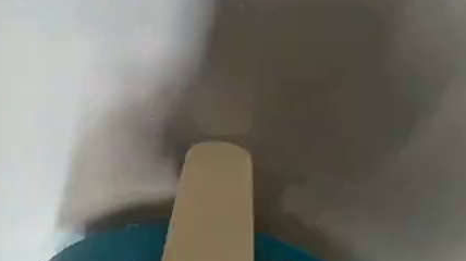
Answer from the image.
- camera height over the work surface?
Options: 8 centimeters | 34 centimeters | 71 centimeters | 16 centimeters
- 16 centimeters
